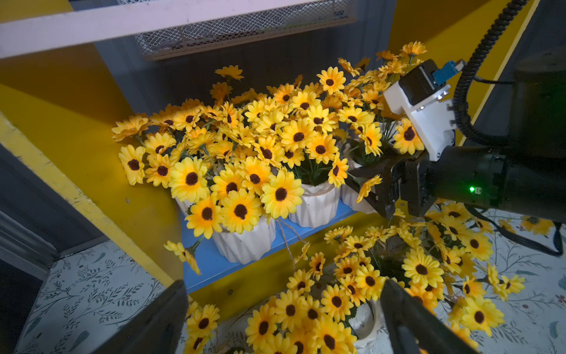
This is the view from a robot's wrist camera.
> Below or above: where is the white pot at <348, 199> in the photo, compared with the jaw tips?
Above
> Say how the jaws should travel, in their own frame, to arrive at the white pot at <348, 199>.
Right by 10.3 cm, then down by 8.1 cm, then forward by 19.8 cm
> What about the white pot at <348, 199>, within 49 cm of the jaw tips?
Yes
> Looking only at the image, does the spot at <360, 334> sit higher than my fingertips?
No
